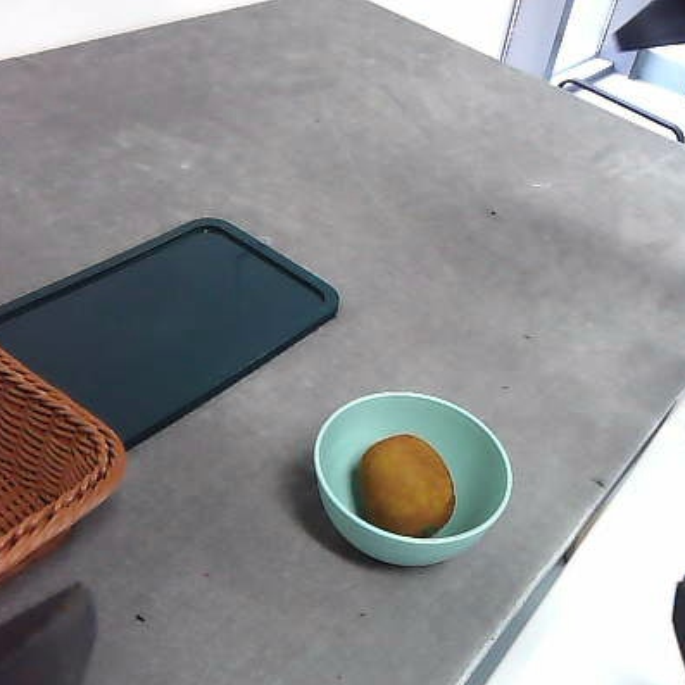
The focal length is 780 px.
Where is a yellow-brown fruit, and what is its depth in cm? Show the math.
Location: (406, 485)
Edges: (358, 485), (452, 485)
Size in pixels = 452 - 358 = 94 px
Actual size ~ 5.8 cm
Depth = focal length * actual size / size in pixels = 780 * 5.8 / 94 = 48.1 cm
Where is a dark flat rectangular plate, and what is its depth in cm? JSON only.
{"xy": [152, 318], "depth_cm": 59.6}
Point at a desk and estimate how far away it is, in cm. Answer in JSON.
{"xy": [513, 223], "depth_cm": 79.3}
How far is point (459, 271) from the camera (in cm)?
71.5
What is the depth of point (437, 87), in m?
1.00
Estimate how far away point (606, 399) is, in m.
0.62
